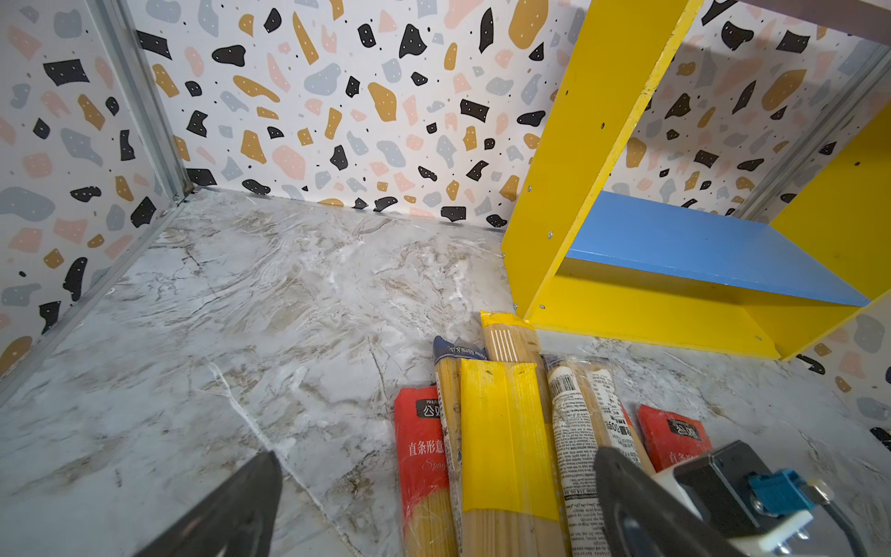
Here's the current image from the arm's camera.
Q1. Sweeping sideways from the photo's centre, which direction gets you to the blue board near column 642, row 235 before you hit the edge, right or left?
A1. Right

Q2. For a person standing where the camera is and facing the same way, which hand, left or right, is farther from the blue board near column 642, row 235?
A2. Left

